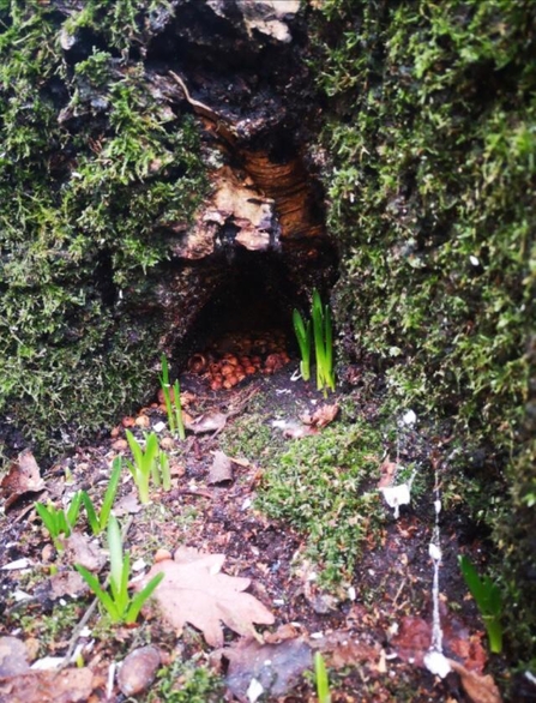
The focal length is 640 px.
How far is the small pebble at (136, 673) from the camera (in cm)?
36.3
